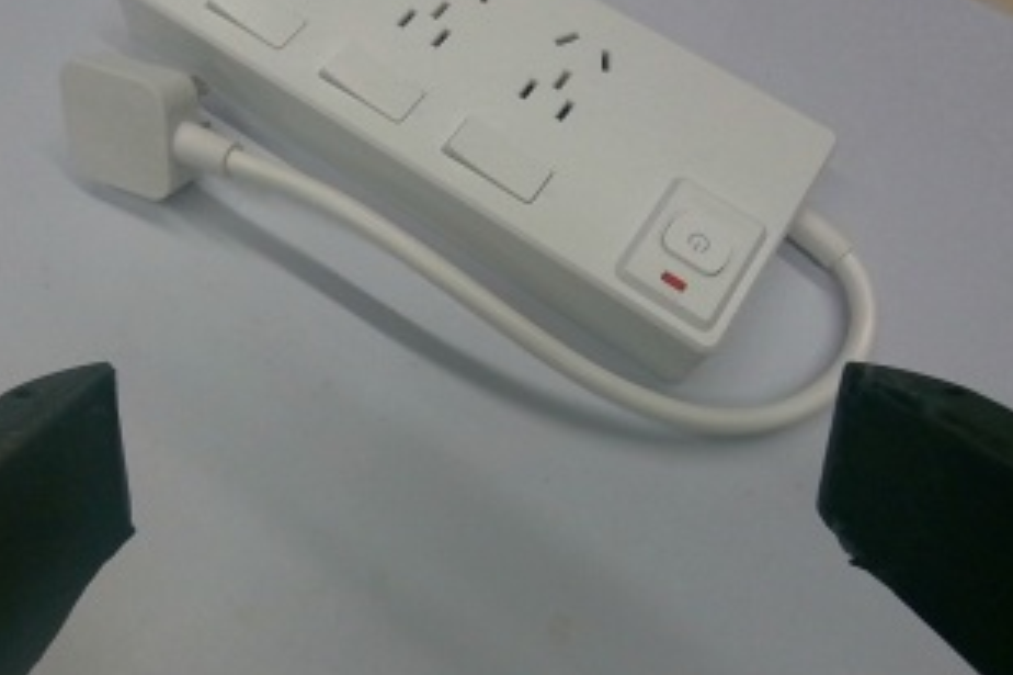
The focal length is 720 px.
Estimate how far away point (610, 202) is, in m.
0.196
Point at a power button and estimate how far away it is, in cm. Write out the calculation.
Position in the image: (698, 238)
Opposite edges: (672, 220), (729, 259)
Size in pixels = sqrt((729 - 672)^2 + (259 - 220)^2) = 69 px
Real size: about 1.8 cm
Depth = focal length * real size / size in pixels = 720 * 1.8 / 69 = 18.8 cm
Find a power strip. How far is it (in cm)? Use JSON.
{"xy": [524, 120], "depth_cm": 20.5}
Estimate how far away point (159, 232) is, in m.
0.217
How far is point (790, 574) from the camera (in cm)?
18.7
